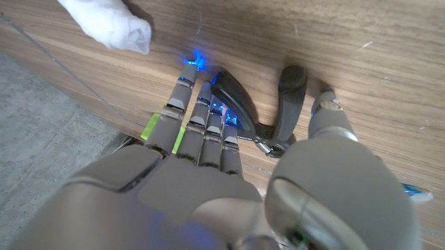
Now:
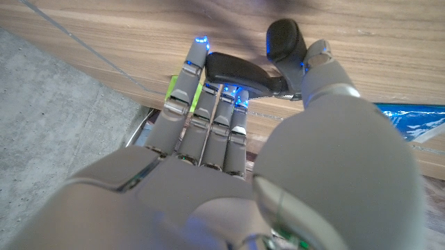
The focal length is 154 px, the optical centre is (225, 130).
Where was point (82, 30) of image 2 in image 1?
[67, 58]
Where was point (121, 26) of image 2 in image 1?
[107, 63]
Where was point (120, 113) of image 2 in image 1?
[93, 137]
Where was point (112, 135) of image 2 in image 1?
[77, 161]
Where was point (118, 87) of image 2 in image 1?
[97, 112]
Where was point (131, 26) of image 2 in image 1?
[117, 65]
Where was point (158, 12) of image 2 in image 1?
[145, 60]
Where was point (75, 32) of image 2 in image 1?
[59, 58]
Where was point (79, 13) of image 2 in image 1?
[66, 44]
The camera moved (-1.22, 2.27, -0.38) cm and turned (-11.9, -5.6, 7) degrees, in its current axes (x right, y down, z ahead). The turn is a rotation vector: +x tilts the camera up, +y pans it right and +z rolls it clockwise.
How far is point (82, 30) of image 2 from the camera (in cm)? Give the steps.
Same point in image 1: (67, 58)
Lens distortion: small, but non-square pixels can throw off triangulation
Depth by eye ≈ 25.5 cm
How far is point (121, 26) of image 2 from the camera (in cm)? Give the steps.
Same point in image 1: (107, 63)
Lens distortion: small, but non-square pixels can throw off triangulation
Depth by eye ≈ 21.7 cm
